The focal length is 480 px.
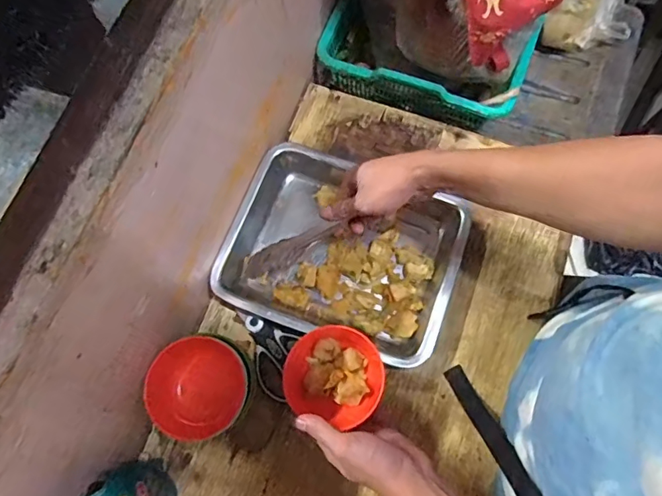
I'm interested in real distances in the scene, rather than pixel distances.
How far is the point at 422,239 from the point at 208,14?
1.319 ft

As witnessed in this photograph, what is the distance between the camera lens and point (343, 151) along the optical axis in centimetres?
73.6

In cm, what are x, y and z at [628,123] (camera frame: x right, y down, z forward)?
(92.4, -38.7, 149.9)

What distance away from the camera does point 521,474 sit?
1.501 feet

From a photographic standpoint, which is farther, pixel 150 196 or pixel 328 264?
pixel 328 264

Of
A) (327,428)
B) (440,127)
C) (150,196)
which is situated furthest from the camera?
(440,127)

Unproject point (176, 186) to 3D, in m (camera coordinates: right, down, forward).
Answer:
(-0.157, -0.063, 0.490)

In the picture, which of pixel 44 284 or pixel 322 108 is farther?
pixel 322 108

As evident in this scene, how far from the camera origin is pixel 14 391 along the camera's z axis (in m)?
0.33

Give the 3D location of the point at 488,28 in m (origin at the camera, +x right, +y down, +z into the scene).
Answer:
(0.188, -0.262, 0.574)

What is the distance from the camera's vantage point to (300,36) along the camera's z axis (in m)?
0.70

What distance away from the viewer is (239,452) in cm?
60.3

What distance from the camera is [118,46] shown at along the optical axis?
0.36m

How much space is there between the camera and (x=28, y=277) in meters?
0.34

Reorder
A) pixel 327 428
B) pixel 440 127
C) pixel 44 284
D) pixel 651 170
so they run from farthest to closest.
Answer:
1. pixel 440 127
2. pixel 327 428
3. pixel 651 170
4. pixel 44 284

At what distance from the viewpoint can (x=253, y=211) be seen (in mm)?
684

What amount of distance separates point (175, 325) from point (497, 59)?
549 millimetres

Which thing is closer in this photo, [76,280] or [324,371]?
[76,280]

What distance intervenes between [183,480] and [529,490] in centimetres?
40.5

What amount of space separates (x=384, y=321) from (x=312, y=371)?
127 mm

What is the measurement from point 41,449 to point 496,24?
633mm

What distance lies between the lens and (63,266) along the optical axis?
346mm

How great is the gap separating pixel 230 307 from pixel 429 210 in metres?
0.31
